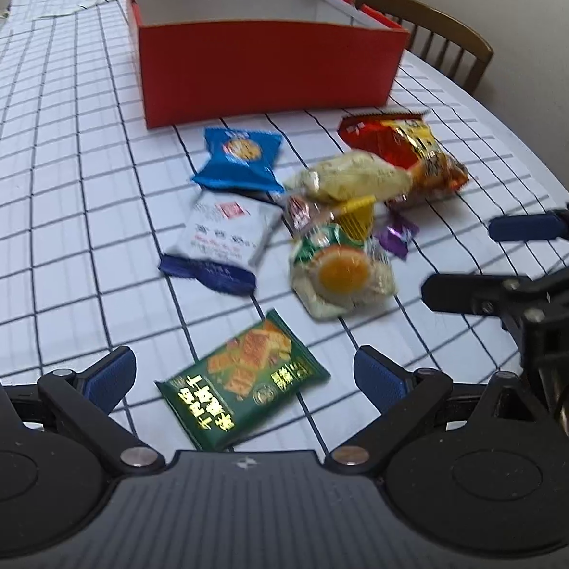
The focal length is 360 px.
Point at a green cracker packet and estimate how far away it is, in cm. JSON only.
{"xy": [221, 398], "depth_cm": 18.1}
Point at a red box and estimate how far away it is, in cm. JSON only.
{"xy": [231, 44], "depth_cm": 26.9}
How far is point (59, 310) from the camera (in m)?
0.213
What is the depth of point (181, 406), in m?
0.179
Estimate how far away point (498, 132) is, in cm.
40.9
